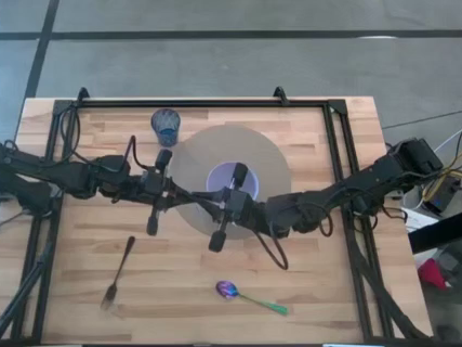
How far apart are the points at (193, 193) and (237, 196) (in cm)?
11.6
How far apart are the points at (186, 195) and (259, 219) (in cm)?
16.6
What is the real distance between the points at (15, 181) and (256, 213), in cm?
57.8
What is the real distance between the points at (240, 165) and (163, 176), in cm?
17.4
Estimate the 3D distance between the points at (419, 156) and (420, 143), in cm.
2.7
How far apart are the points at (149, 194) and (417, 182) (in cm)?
51.9
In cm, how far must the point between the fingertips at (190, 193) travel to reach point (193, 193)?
0.8
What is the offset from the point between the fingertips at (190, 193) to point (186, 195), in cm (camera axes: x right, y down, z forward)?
-1.0, 0.7, 1.9
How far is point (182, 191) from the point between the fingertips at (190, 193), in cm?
2.6
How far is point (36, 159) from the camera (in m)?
0.703
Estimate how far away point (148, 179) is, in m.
0.685
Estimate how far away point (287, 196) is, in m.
0.632
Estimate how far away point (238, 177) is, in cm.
71.6
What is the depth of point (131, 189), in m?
0.732
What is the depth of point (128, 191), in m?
0.733
